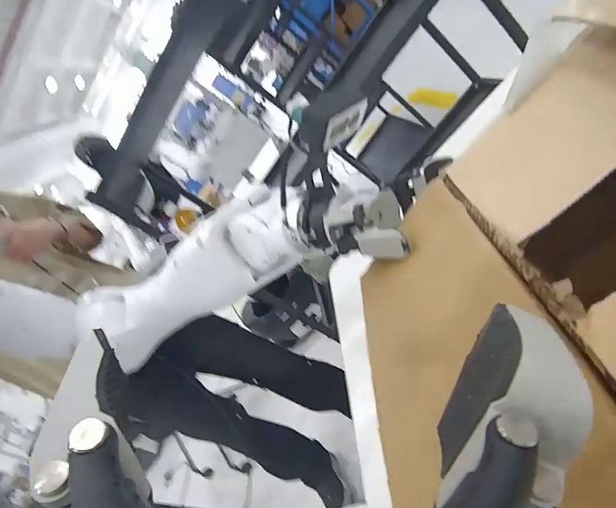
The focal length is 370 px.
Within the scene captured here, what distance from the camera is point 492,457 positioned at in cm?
6.6

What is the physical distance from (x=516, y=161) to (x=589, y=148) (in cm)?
4.7

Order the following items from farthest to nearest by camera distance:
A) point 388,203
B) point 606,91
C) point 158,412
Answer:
point 158,412 → point 388,203 → point 606,91

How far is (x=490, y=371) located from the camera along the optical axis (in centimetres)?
8.5

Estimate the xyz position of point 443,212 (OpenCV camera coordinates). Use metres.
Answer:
(0.103, -0.028, 0.290)

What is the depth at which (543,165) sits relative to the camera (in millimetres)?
234

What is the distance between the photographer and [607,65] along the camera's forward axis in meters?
0.23

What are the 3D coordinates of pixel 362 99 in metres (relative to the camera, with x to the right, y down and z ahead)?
(0.051, -0.142, 0.365)

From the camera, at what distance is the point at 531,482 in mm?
64

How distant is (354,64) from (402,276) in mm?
778

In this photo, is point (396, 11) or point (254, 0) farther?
point (254, 0)

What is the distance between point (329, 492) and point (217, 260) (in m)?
0.90

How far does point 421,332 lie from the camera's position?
24.5cm

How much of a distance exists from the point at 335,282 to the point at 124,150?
1.575 feet

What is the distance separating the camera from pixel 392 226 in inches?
14.66

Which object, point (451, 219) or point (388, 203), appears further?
point (388, 203)

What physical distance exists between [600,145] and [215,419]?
2.740ft

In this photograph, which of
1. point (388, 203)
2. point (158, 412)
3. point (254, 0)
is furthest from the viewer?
point (254, 0)

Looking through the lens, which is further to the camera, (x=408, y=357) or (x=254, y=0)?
(x=254, y=0)

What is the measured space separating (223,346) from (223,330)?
0.126 feet

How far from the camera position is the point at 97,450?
71 mm

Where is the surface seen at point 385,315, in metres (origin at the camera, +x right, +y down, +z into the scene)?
(0.060, 0.051, 0.291)

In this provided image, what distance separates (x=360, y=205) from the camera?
0.37 meters
